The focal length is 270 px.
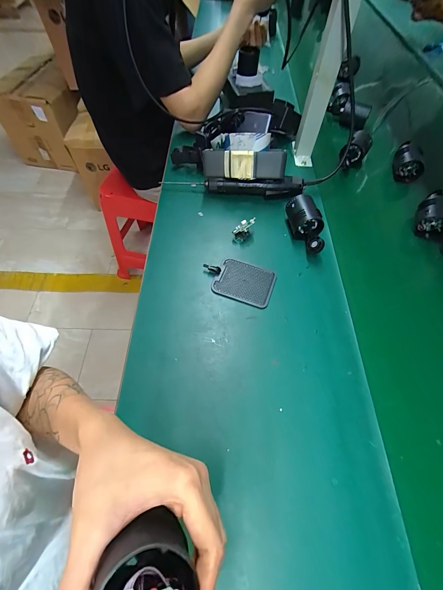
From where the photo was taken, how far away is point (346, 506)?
309 millimetres

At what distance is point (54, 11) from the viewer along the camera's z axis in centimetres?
140.1

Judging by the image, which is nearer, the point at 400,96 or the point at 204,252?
the point at 204,252

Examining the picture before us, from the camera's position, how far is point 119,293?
135.2cm

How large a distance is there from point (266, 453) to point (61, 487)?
231mm

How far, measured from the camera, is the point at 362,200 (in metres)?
0.680

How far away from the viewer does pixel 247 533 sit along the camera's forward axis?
0.968 ft

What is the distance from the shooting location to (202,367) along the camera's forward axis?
1.266 feet

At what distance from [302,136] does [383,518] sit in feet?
2.296

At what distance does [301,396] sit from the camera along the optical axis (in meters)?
0.372

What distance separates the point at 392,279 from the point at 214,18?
1568mm

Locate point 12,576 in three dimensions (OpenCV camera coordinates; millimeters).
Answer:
(-160, 215, 207)

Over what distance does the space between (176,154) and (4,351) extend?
1.675 ft

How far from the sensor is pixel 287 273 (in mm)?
482

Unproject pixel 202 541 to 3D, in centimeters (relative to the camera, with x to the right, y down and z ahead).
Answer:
(-1.1, 14.5, 15.9)

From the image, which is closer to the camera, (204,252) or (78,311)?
(204,252)

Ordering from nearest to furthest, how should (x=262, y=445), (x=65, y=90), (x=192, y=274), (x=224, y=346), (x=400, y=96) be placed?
(x=262, y=445) → (x=224, y=346) → (x=192, y=274) → (x=400, y=96) → (x=65, y=90)

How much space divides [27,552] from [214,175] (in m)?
0.572

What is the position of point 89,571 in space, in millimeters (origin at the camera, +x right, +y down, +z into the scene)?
(-70, 148, 145)

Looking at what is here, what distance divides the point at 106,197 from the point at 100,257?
0.489m

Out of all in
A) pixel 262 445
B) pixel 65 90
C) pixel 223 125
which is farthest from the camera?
pixel 65 90

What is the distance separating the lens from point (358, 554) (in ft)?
0.948

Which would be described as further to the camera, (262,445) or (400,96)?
(400,96)
